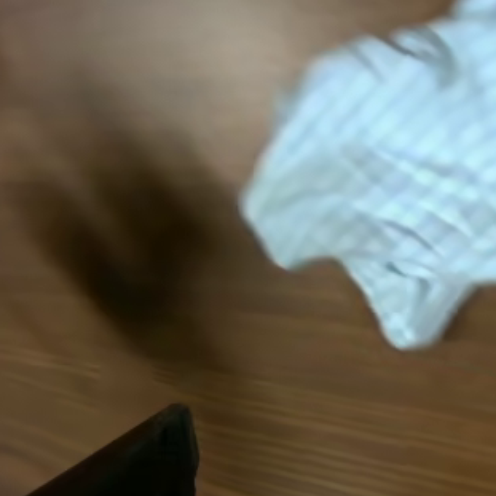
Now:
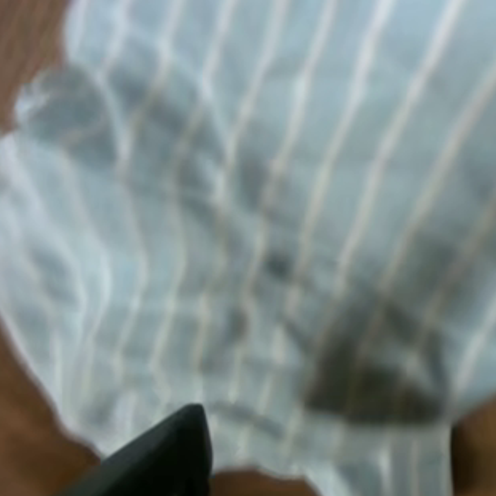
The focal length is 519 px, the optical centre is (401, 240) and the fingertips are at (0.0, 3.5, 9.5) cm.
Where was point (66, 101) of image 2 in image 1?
[436, 55]
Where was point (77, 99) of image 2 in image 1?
[439, 56]
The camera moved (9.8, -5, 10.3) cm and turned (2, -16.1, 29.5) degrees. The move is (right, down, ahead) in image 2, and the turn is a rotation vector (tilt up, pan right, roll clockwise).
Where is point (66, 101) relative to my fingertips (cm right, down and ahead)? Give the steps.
Same point in image 1: (436, 55)
Lens distortion: small
Corrected for the turn = (436, 55) rotated by (-2, 16.1, -29.5) degrees = (485, 38)
Disparity in x = 485 - 66 = 419 px
Pixels from centre = 485 - 401 = 84 px
Depth = (focal length * move right - pixels from centre * move ahead) / disparity = (519 * 9.8 - 84 * 10.3) / 419 = (5086.2 - 865.2) / 419 = 4221 / 419 = 10.1 cm
Right of the camera = (x - centre x) * depth / focal length = (66 - 401) * 10.1 / 519 = -6.5 cm
Down from the camera = (y - centre y) * depth / focal length = (101 - 240) * 10.1 / 519 = -2.7 cm
Offset = (right, down, depth) - fingertips = (-6.5, -2.7, 10.1) - (0.0, 3.5, 9.5) = (-6.5, -6.2, 0.6) cm
Between the fingers? no
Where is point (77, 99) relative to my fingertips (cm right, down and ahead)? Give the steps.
Same point in image 1: (439, 56)
Lens distortion: small
Corrected for the turn = (439, 56) rotated by (-2, 16.1, -29.5) degrees = (488, 38)
Disparity in x = 488 - 77 = 411 px
Pixels from centre = 488 - 401 = 87 px
Depth = (focal length * move right - pixels from centre * move ahead) / disparity = (519 * 9.8 - 87 * 10.3) / 411 = (5086.2 - 896.1) / 411 = 4190.1 / 411 = 10.2 cm
Right of the camera = (x - centre x) * depth / focal length = (77 - 401) * 10.2 / 519 = -6.4 cm
Down from the camera = (y - centre y) * depth / focal length = (99 - 240) * 10.2 / 519 = -2.8 cm
Offset = (right, down, depth) - fingertips = (-6.4, -2.8, 10.2) - (0.0, 3.5, 9.5) = (-6.4, -6.3, 0.7) cm
Between the fingers? no
